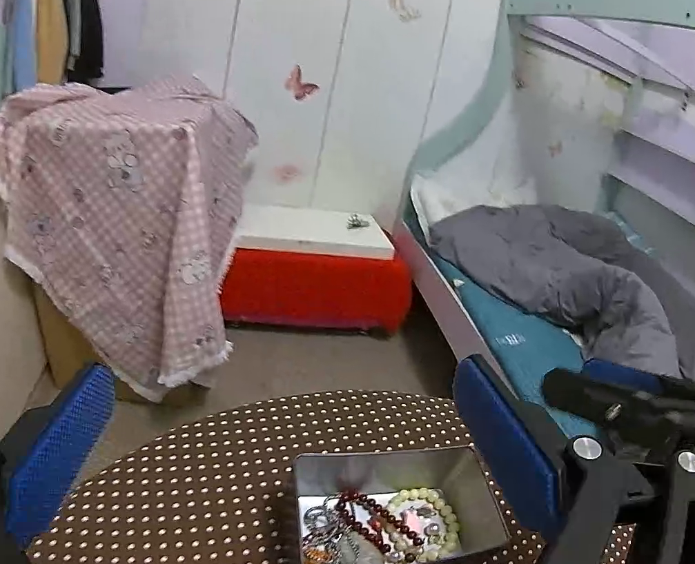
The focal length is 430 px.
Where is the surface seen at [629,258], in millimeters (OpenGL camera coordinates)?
(1070, 60, -1348)

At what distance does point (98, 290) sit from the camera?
883mm

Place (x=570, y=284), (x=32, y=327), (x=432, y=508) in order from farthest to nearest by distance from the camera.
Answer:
(x=570, y=284)
(x=32, y=327)
(x=432, y=508)

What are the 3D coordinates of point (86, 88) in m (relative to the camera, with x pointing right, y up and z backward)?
(-0.715, 0.535, -0.935)

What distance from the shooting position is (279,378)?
1388mm

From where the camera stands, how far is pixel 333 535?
0.932ft

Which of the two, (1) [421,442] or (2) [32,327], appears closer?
(1) [421,442]

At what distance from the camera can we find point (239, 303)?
4.741 ft

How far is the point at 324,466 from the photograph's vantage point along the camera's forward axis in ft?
0.935

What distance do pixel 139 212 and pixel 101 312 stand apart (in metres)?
0.285

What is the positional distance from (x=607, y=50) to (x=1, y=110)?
231.0 cm

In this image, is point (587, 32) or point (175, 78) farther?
point (587, 32)

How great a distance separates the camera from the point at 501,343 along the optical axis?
1076 millimetres

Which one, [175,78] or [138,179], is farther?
[175,78]

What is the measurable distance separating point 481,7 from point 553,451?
5.906ft

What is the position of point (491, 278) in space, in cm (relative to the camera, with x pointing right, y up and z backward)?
(45.6, 0.4, -130.1)

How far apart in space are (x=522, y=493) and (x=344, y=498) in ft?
0.892

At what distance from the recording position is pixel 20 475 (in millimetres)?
57

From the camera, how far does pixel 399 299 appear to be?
1.588m

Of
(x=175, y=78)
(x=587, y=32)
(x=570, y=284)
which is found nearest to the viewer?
(x=570, y=284)

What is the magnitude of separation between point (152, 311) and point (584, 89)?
199.6cm

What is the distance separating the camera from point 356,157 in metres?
1.634

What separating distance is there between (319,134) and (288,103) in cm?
16.8
